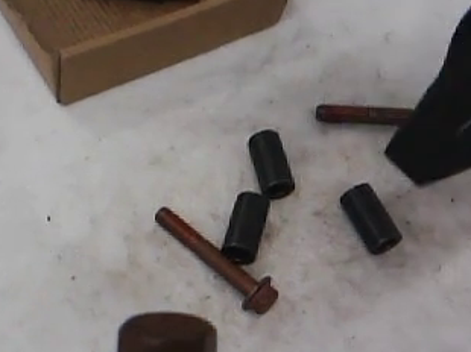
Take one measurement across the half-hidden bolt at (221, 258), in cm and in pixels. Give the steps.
Real span: about 6.7 cm
Endpoints: (177, 214), (270, 307)
Apparent span = sqrt((270 - 177)^2 + (307 - 214)^2) = 132 px
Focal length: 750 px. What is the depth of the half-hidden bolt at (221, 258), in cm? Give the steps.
Distance = focal length * real span / apparent span = 750 * 6.7 / 132 = 38.1 cm
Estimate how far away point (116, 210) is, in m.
0.384
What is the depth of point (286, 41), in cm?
45.5
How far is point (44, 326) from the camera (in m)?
0.348
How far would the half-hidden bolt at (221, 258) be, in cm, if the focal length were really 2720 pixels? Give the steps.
Distance = focal length * real span / apparent span = 2720 * 6.7 / 132 = 138.1 cm
